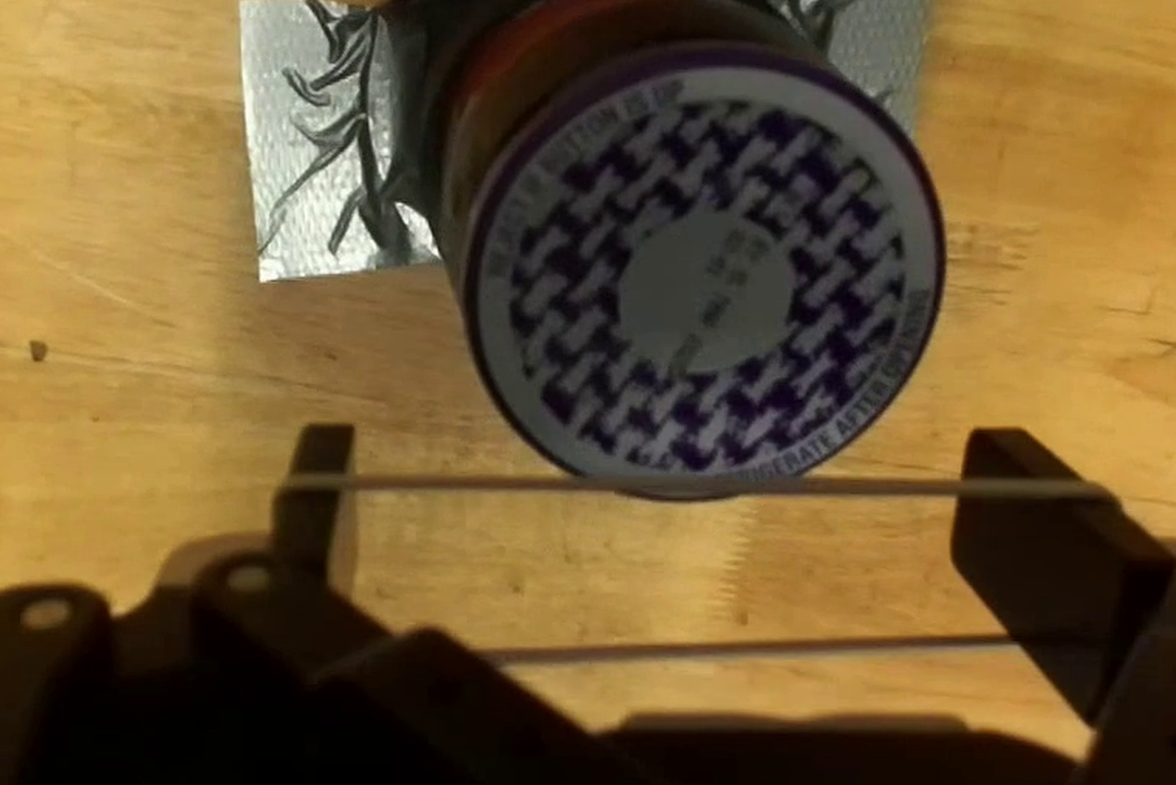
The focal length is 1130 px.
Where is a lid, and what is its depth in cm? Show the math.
Location: (706, 256)
Edges: (464, 258), (943, 258)
Span in the image = 943 - 464 = 479 px
Real span ≈ 6.5 cm
Distance = focal length · real span / span in the image = 1130 · 6.5 / 479 = 15.3 cm
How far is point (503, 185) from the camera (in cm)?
15.3
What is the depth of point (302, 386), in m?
0.310
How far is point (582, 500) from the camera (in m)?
0.327
